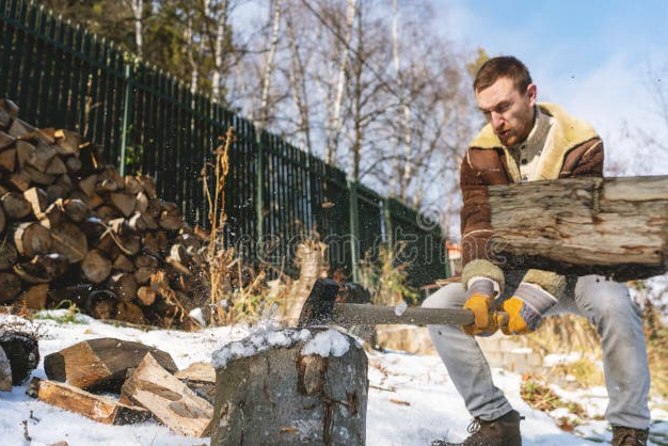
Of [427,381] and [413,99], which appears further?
[413,99]

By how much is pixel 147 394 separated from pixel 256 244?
12.6 feet

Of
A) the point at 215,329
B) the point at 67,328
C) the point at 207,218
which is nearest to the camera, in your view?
the point at 67,328

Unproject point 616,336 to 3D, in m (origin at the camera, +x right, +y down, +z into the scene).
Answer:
(1.13, 0.46, 2.16)

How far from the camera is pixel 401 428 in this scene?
9.07ft

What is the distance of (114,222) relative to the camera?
172 inches

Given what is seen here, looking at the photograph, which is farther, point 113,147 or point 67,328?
point 113,147

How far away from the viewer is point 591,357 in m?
5.79

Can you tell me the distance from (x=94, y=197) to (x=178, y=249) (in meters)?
0.76

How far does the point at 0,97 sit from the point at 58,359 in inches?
98.4

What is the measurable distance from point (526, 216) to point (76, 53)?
13.4 feet

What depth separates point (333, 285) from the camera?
1.90 m

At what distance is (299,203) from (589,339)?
3.83 m

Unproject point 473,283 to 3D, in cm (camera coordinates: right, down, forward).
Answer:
(60, 26, 237)

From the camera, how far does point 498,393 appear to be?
2574mm

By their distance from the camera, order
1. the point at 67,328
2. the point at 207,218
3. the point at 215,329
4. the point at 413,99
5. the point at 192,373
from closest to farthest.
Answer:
the point at 192,373 → the point at 67,328 → the point at 215,329 → the point at 207,218 → the point at 413,99

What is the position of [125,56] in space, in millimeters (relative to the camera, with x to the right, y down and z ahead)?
(-1947, -1561, 5336)

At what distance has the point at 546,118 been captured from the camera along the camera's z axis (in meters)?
2.58

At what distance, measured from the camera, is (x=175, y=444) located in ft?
6.48

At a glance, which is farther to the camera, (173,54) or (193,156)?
(173,54)

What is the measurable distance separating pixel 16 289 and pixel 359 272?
4.46 meters

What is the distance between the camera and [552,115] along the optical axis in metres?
2.60

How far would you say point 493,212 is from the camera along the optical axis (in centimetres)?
202
